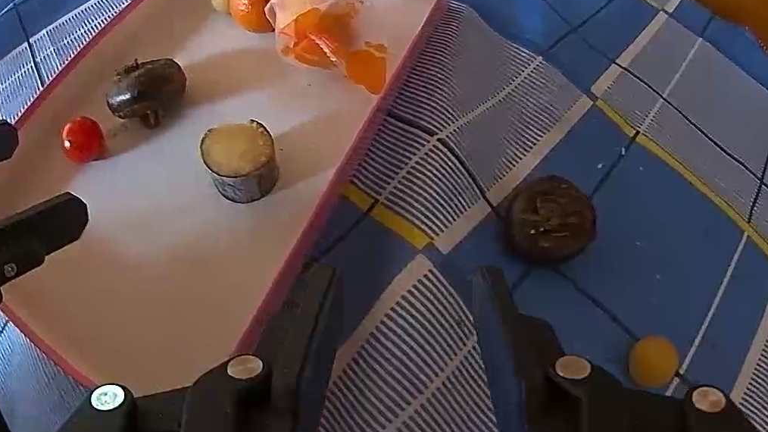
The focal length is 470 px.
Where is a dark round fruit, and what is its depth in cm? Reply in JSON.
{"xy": [550, 217], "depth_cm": 20.2}
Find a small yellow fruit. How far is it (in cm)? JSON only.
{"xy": [653, 358], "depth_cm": 17.1}
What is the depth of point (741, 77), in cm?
30.9
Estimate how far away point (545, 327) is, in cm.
9.3
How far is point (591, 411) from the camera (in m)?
0.064
